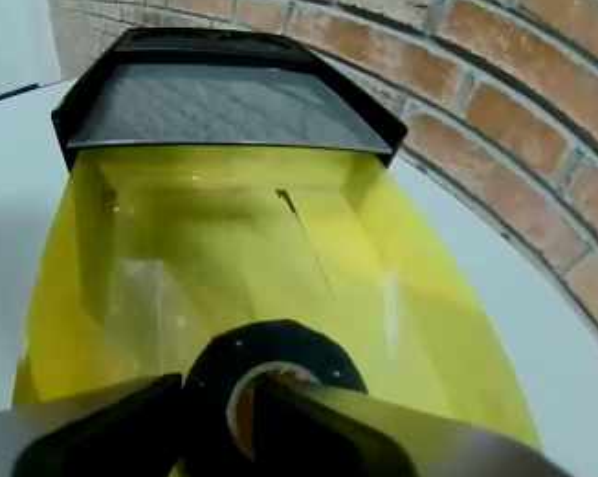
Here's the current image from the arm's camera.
deeper object, point x=235, y=340 vs the yellow box located at x=243, y=244: The yellow box located at x=243, y=244.
which nearer the tape roll located at x=268, y=349 or point x=120, y=169: The tape roll located at x=268, y=349.
farther one between point x=155, y=87 and point x=281, y=397: Point x=155, y=87.
point x=288, y=122 z-depth: 0.172 m.
point x=44, y=351 depth (from camera): 0.069 m.
